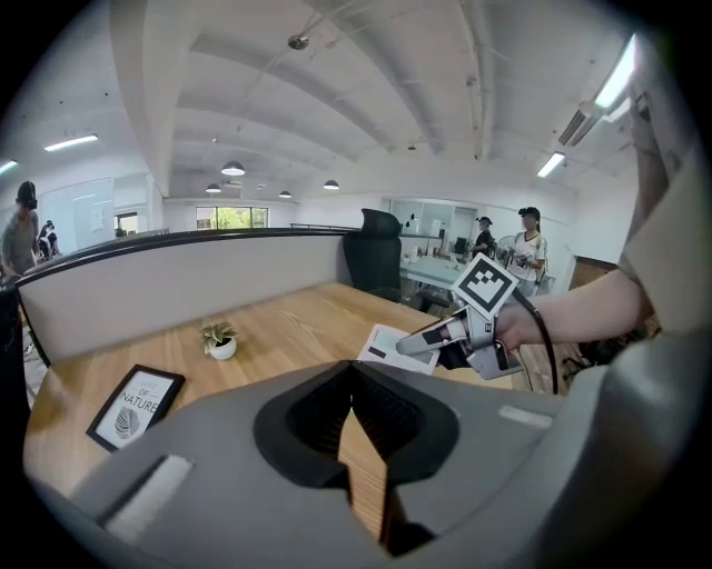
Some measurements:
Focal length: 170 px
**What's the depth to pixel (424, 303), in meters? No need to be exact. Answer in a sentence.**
From the lens, pixel (424, 303) is about 1.1 metres away.

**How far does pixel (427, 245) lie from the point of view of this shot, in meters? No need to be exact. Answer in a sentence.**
Pixel (427, 245) appears at a camera distance of 2.7 metres.

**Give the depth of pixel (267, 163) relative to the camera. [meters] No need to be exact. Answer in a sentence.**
The camera sees pixel (267, 163) at a depth of 5.0 metres.

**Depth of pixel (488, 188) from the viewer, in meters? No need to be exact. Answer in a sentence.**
Seen from the camera, pixel (488, 188) lies at a depth of 3.6 metres.

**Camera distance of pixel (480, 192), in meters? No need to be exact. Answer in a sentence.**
Relative to the camera, pixel (480, 192) sits at a depth of 3.8 metres.

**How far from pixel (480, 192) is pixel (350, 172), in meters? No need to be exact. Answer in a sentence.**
The distance separating pixel (350, 172) and pixel (480, 192) is roughly 4.5 metres.

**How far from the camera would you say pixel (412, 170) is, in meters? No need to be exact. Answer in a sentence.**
The camera sees pixel (412, 170) at a depth of 4.6 metres.

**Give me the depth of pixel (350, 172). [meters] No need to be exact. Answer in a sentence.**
In this image, the depth of pixel (350, 172) is roughly 5.7 metres.

